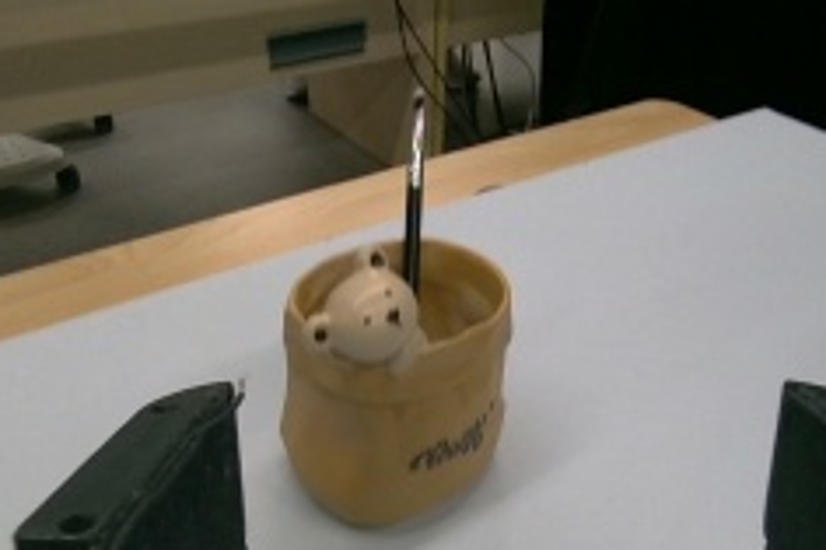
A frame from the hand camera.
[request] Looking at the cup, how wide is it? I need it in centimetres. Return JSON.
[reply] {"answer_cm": 7.4}
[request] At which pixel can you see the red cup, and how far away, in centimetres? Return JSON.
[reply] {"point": null, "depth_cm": null}
